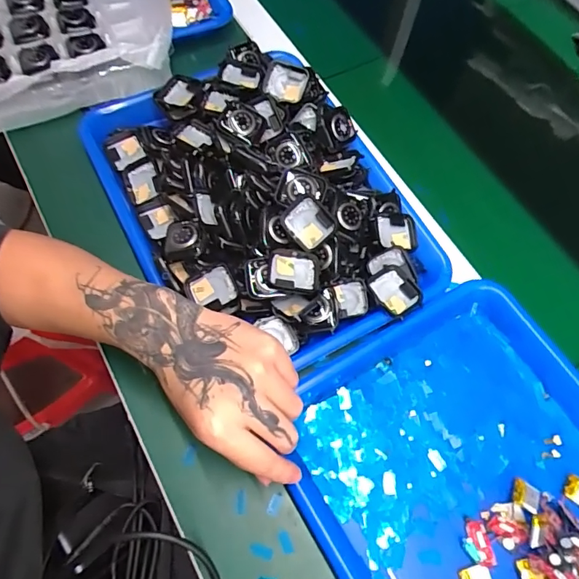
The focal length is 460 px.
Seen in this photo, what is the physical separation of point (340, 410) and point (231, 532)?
0.409 ft

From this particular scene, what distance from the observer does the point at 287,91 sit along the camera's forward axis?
1.527ft

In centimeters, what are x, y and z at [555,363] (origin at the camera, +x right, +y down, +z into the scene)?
(23.4, 6.5, 40.3)

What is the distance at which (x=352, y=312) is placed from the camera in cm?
40.3

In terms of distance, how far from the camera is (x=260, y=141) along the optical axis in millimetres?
441

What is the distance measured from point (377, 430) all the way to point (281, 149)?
0.263 meters

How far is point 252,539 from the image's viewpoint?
34.5 cm

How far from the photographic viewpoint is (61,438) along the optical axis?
53.5cm

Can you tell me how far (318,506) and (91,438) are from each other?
0.310 metres

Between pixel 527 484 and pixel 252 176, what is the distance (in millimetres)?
334

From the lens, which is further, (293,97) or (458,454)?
(293,97)

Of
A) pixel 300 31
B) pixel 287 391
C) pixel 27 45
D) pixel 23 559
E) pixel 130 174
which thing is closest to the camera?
pixel 287 391

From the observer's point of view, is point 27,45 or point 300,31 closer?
point 27,45

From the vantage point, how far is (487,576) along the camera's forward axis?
1.104ft

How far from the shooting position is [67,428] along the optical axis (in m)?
0.556

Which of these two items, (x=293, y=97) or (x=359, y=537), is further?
(x=293, y=97)

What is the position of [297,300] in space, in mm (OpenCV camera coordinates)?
(7, 10, 394)

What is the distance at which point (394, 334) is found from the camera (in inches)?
15.50

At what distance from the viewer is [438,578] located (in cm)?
33.8

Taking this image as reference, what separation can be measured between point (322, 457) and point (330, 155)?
27.9cm

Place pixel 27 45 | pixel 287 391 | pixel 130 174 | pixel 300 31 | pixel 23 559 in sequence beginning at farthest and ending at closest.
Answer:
pixel 300 31, pixel 27 45, pixel 130 174, pixel 23 559, pixel 287 391

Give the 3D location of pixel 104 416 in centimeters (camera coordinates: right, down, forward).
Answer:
(-23.1, 15.8, 57.3)

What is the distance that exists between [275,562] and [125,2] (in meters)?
0.620
